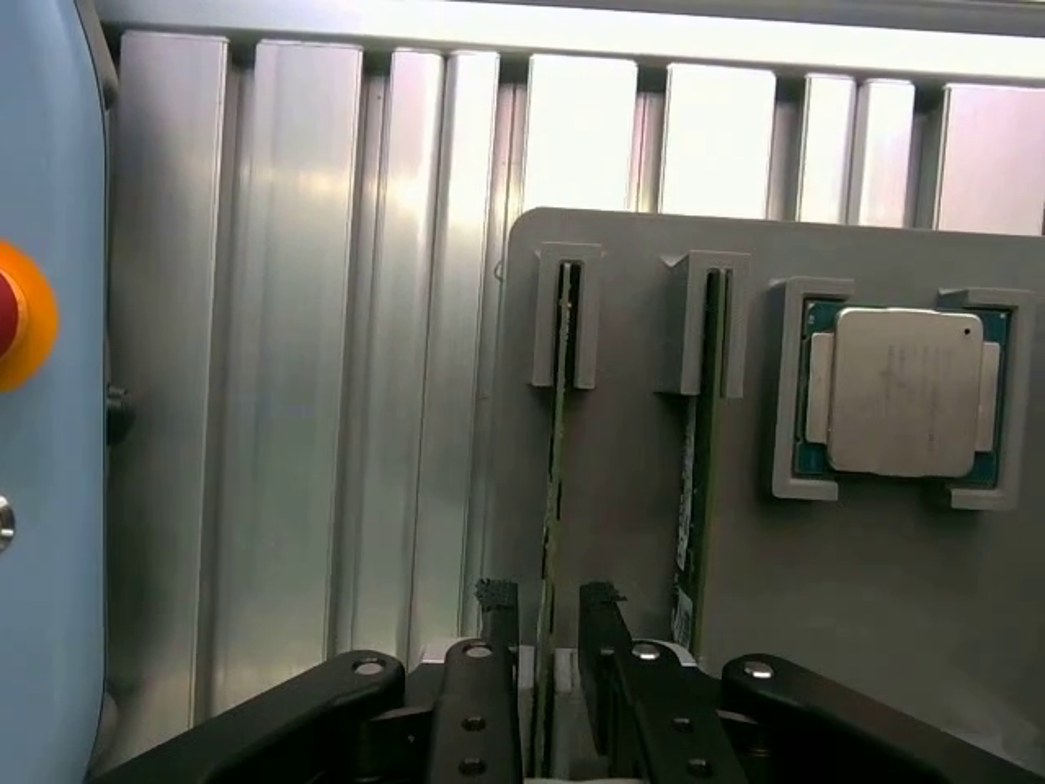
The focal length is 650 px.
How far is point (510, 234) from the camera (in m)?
0.181
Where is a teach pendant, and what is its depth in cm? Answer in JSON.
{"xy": [48, 409], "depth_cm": 15.1}
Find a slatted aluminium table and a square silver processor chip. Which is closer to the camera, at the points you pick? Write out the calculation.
Slatted aluminium table: at (329, 329), depth ≈ 18.5 cm
Square silver processor chip: at (907, 392), depth ≈ 16.4 cm
Comparison: 16.4 < 18.5
Answer: square silver processor chip
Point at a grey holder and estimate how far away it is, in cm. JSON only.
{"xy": [635, 538], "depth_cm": 18.0}
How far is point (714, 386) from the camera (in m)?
0.154
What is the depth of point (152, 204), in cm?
18.4
